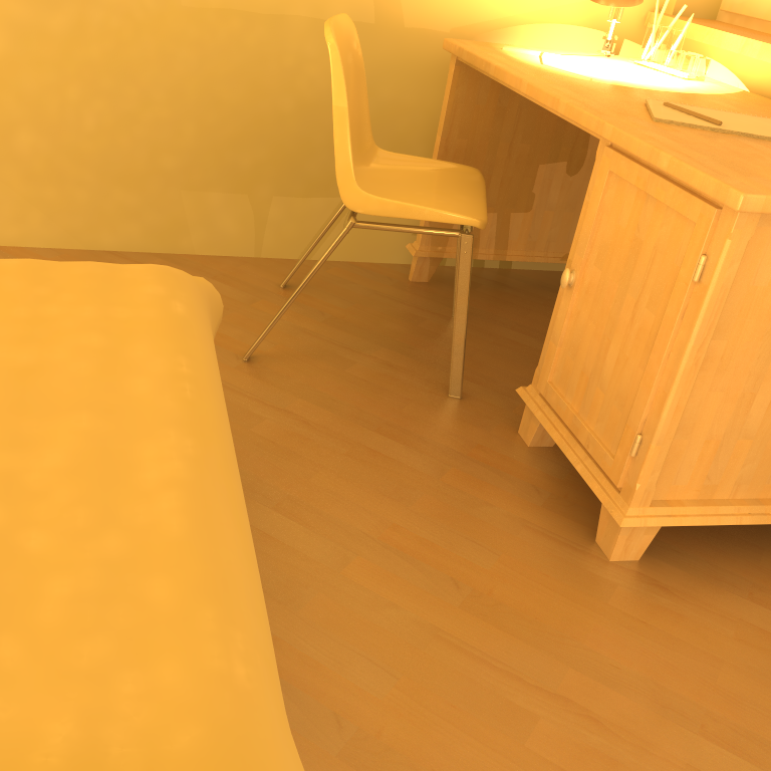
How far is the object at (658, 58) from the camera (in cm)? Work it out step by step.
Opposite edges: (641, 60), (703, 80)
True size: about 17.3 cm
Apparent size = sqrt((703 - 641)^2 + (80 - 60)^2) = 65 px
Focal length: about 890 px
Depth = focal length * true size / apparent size = 890 * 17.3 / 65 = 236.9 cm
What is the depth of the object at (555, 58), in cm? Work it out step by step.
Opposite edges: (503, 52), (610, 61)
True size: about 28.7 cm
Apparent size = sqrt((610 - 503)^2 + (61 - 52)^2) = 107 px
Depth = focal length * true size / apparent size = 890 * 28.7 / 107 = 238.7 cm
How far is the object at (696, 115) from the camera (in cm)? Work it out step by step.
Opposite edges: (663, 102), (722, 124)
True size: about 12.6 cm
Apparent size = sqrt((722 - 663)^2 + (124 - 102)^2) = 63 px
Depth = focal length * true size / apparent size = 890 * 12.6 / 63 = 178.0 cm
